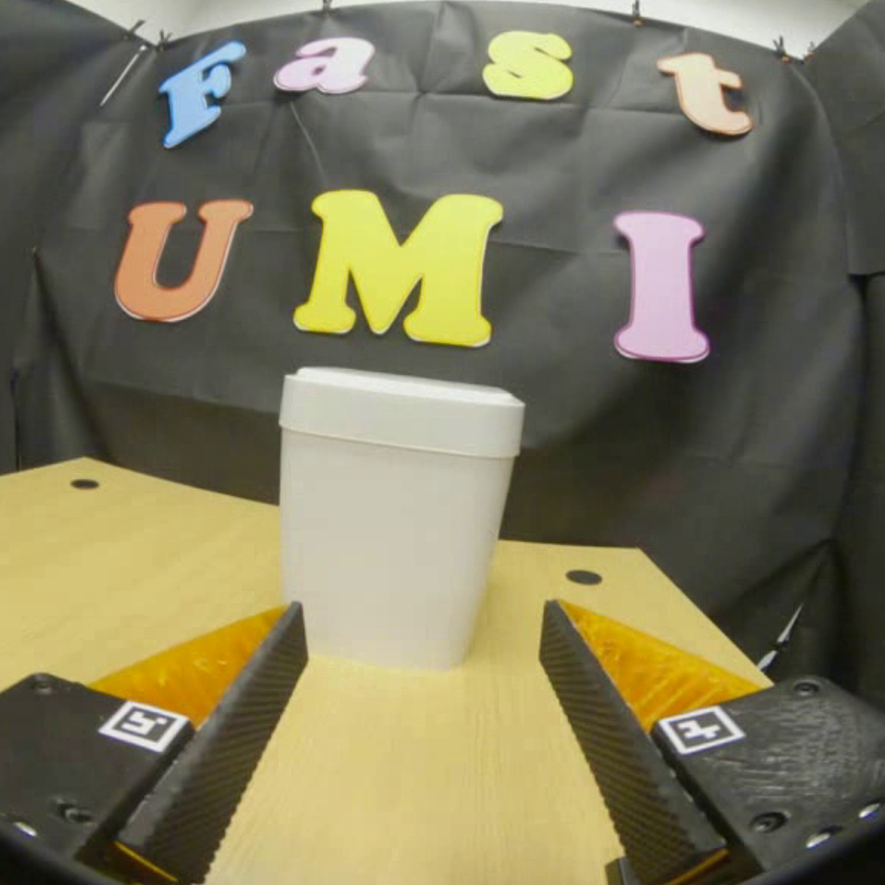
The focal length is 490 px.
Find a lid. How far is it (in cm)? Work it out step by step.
Pixel: (368, 408)
Endpoints: (283, 396), (520, 427)
Size in the image = sqrt((520 - 283)^2 + (427 - 396)^2) = 239 px
True size: about 19.1 cm
Distance from the camera = focal length * true size / size in the image = 490 * 19.1 / 239 = 39.2 cm
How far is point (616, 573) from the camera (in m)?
0.670
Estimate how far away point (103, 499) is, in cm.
69.7
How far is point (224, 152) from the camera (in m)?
0.869
